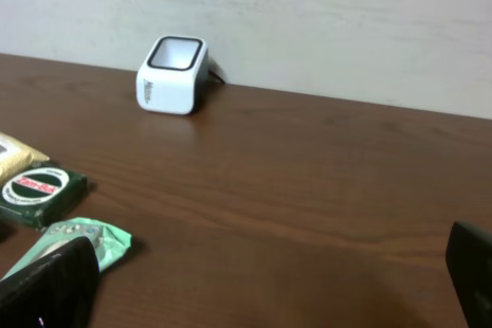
TCP lateral offset to the mint packet located at (110, 238): Left: 125 mm.
distance camera to the mint packet located at (110, 238): 278 mm.
